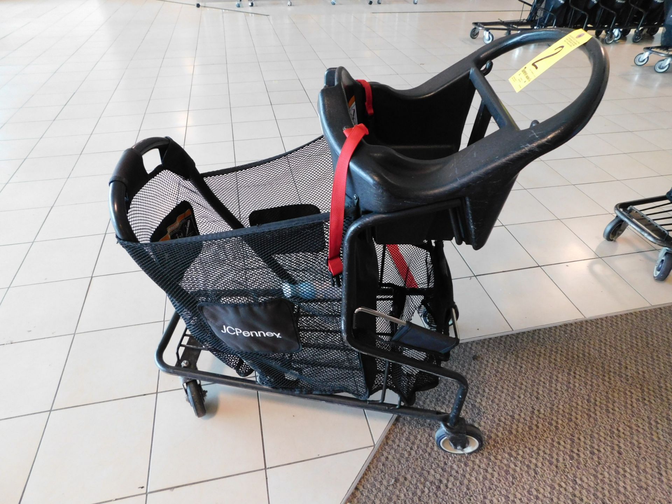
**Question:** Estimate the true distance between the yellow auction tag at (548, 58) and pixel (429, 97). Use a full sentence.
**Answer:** In the real scene, the yellow auction tag at (548, 58) and pixel (429, 97) are separated by 33.8 centimeters, point to point.

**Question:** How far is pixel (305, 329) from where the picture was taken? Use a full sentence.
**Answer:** In this image, the depth of pixel (305, 329) is roughly 112.0 centimeters.

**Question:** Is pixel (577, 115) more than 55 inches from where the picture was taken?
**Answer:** no

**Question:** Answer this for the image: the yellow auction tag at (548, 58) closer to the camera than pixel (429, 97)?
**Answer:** yes

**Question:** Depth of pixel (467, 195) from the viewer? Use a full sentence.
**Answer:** The estimated depth of pixel (467, 195) from the camera is 83.0 centimeters.

